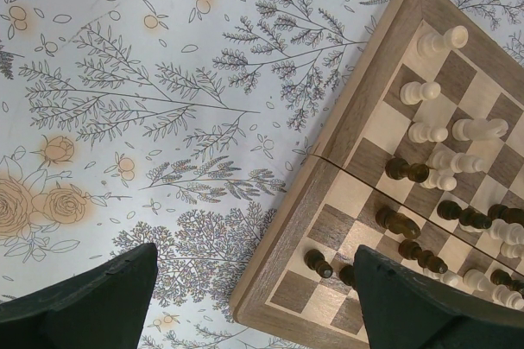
Q1. which way should the gripper go, right or left, to line up with the board at pixel column 331, row 202?
Options: left | right
A1. right

Q2. to line up with the chessmen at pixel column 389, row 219, should the gripper go left or right?
Options: right | left
A2. right

Q3. After a forward step of 17 cm, would the gripper's fingertips sit beyond the chessmen?
Options: Yes | No
A3. Yes

